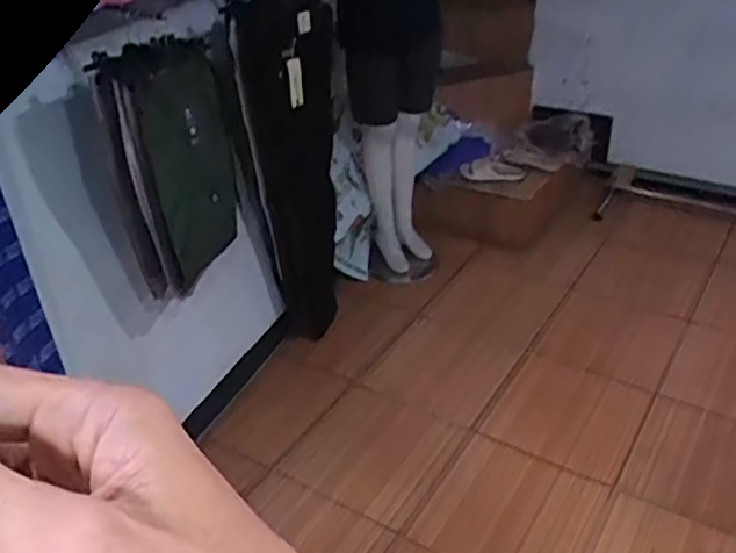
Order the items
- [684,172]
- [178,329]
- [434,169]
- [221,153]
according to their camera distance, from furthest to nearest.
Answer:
[434,169], [684,172], [178,329], [221,153]

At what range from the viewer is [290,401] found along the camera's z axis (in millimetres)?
2202

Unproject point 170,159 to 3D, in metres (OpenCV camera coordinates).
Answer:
(-0.417, -0.246, 1.536)

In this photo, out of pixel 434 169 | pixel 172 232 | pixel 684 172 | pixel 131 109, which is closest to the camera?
pixel 131 109

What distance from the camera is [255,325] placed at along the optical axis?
2.21m

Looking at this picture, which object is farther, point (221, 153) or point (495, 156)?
point (495, 156)

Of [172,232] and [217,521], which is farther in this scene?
[172,232]

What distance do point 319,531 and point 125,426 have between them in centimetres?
180.6

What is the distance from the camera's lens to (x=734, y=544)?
165.5cm

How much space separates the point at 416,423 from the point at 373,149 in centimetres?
93.2

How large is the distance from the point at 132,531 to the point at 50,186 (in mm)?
1636

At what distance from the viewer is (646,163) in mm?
2744

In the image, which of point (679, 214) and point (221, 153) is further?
point (679, 214)

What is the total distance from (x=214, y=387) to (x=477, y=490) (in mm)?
792

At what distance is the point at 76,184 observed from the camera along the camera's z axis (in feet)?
5.48

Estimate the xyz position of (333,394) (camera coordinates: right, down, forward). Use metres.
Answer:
(-0.104, 0.359, 2.221)

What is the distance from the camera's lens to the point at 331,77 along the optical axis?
2.17 metres

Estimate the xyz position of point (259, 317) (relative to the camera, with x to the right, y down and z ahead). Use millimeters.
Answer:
(-330, 125, 2216)

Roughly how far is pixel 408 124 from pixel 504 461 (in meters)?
1.13

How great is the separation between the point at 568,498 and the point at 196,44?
140.8 centimetres

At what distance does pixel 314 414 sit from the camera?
2.18 m

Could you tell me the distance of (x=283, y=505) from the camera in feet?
6.21

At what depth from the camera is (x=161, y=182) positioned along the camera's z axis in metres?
1.54
